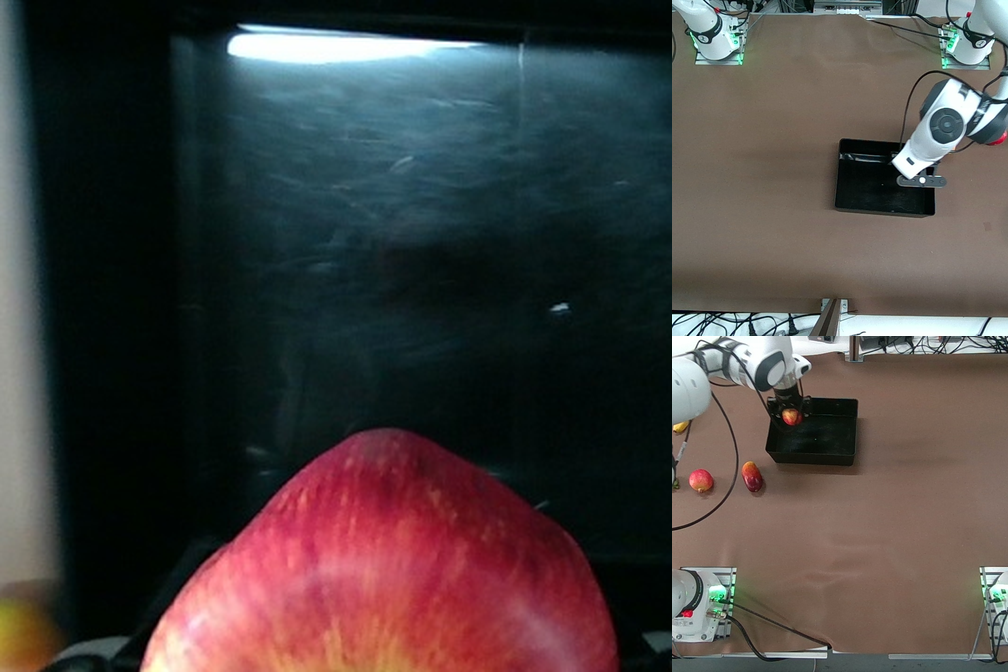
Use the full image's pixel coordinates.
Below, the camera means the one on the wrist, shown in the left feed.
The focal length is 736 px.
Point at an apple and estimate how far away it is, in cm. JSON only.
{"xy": [379, 597], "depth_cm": 9.2}
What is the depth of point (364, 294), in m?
0.290
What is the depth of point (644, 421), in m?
0.304
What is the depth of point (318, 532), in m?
0.097
